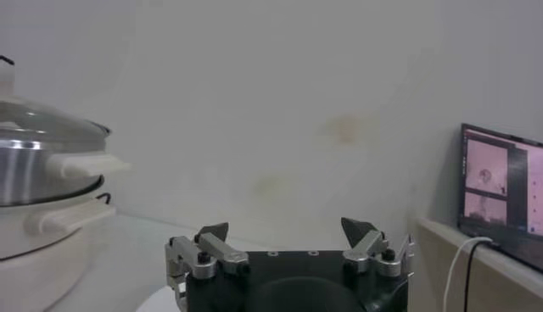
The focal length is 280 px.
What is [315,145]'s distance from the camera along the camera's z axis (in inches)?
26.68

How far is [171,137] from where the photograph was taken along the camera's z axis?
66.2 centimetres

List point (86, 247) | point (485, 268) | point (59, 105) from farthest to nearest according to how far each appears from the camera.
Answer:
point (59, 105), point (485, 268), point (86, 247)

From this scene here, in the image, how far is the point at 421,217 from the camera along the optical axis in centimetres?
70.8

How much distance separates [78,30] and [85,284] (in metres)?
0.562

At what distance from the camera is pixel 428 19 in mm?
675

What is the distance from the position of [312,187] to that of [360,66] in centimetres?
31.5

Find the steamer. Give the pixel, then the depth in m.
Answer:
(34,169), 0.267 m

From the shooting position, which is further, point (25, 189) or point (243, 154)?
point (243, 154)

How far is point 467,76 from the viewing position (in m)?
0.691

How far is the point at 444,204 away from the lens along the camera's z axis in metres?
0.710

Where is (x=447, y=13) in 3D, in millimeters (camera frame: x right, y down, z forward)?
(426, -360, 677)

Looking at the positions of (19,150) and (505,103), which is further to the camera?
(505,103)

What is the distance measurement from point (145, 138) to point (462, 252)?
70.8cm

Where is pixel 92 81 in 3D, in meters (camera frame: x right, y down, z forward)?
(-0.421, -0.185, 0.644)

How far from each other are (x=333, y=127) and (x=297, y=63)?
0.578 ft

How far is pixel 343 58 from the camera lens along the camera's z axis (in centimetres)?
66.8

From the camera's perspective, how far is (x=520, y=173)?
0.678 metres
